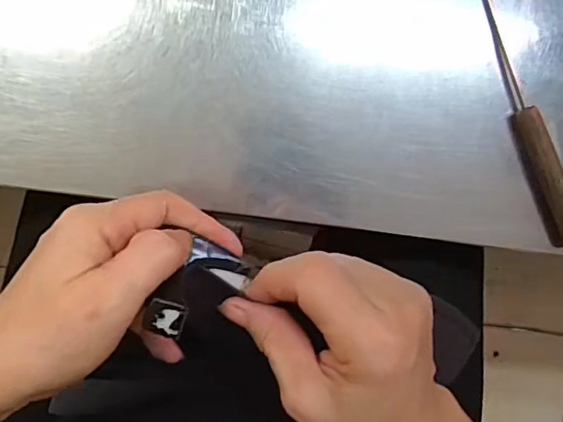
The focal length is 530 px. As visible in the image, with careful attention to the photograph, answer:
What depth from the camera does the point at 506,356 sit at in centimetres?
119.6

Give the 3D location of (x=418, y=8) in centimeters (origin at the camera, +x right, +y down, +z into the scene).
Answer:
(8.9, -13.1, 33.7)

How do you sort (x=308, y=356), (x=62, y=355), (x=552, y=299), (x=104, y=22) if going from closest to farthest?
(x=62, y=355) → (x=308, y=356) → (x=104, y=22) → (x=552, y=299)

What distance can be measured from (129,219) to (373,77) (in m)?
0.18

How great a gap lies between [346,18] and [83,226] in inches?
8.23

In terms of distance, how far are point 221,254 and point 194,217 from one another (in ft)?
0.08

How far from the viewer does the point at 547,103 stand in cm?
35.7

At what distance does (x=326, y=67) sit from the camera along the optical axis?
1.104ft

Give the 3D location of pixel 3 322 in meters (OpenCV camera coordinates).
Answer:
(-0.113, 0.045, 0.221)

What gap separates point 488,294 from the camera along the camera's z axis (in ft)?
4.11

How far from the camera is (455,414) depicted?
0.27 m

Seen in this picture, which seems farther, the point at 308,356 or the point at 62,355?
the point at 308,356

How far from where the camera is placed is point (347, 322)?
21.7 centimetres

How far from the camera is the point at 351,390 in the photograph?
22.7 cm

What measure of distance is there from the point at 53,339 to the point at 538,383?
4.067 ft

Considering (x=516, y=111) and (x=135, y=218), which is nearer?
(x=135, y=218)

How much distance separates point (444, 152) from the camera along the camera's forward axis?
350 millimetres

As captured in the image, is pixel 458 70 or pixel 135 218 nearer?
pixel 135 218

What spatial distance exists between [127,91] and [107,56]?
24mm

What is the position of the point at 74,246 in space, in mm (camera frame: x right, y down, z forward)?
(-88, 15, 230)

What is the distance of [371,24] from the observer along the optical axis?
0.34 metres

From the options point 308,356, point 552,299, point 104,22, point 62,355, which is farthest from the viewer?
point 552,299

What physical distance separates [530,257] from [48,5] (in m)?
1.14
